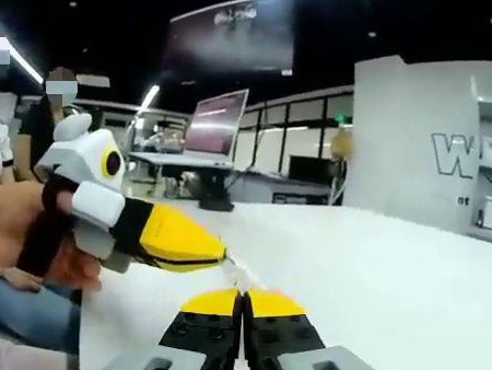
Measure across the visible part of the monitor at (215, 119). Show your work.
True span ~ 22.3 cm
Edges: (205, 152), (223, 94)
Span in the image = sqrt((223 - 205)**2 + (152 - 94)**2) = 61 px
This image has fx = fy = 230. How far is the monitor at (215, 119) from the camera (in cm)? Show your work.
Depth = focal length * true span / span in the image = 230 * 22.3 / 61 = 84.1 cm
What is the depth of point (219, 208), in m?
0.634
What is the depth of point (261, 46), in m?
0.655
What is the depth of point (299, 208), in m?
0.887
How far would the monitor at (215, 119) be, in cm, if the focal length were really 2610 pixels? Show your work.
Depth = focal length * true span / span in the image = 2610 * 22.3 / 61 = 954.1 cm
